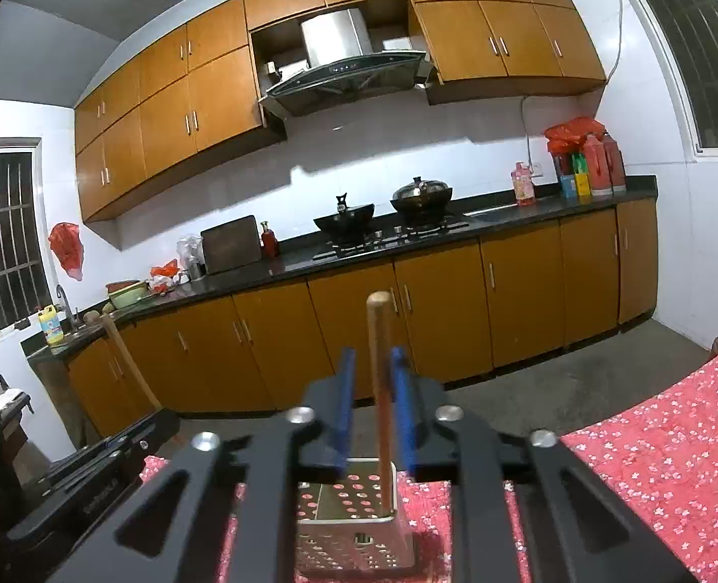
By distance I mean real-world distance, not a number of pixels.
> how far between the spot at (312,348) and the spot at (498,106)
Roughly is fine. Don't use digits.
One hundred seventy-eight centimetres.
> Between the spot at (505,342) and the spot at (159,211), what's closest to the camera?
The spot at (505,342).
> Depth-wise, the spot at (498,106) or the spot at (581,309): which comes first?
The spot at (581,309).
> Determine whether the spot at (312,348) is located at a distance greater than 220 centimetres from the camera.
No.
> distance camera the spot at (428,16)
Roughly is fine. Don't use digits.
One hundred eleven centimetres.
